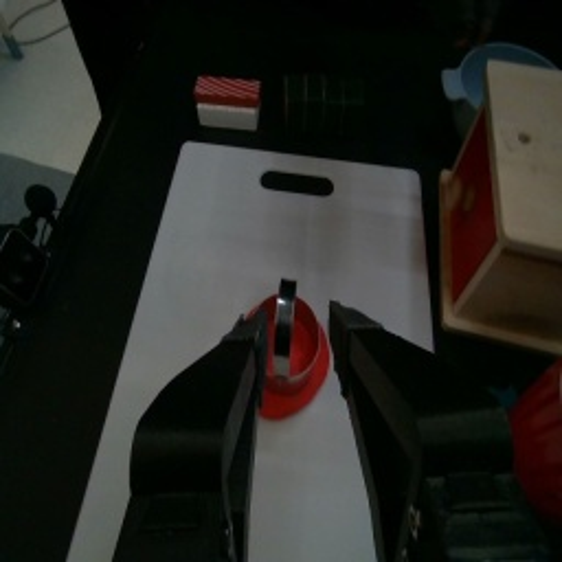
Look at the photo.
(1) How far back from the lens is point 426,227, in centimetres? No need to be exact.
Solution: Roughly 36 centimetres
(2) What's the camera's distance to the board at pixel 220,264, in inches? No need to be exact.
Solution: Roughly 13 inches
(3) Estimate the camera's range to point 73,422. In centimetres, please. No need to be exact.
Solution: Roughly 28 centimetres
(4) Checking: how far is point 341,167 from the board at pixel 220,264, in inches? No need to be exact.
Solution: Roughly 6 inches
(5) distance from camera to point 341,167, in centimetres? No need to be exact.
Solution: Roughly 39 centimetres
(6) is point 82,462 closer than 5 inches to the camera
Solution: No
